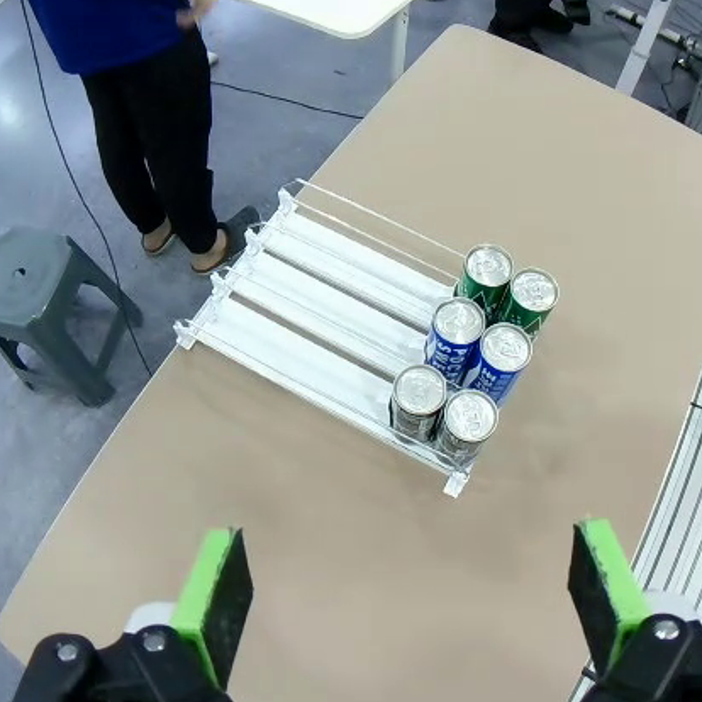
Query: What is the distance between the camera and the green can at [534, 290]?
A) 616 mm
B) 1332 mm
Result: A
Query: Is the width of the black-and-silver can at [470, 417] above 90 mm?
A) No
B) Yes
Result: A
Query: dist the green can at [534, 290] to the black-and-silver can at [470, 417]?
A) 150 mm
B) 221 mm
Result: A
